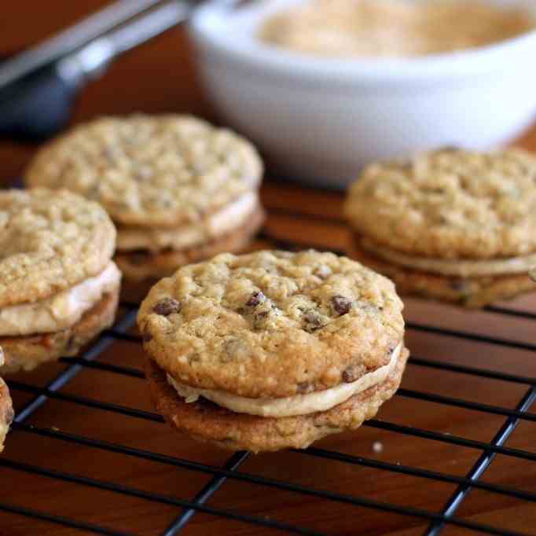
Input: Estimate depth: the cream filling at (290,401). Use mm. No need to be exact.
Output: 386 mm
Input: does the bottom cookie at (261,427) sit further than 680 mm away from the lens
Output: nope
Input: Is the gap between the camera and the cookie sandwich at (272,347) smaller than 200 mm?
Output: nope
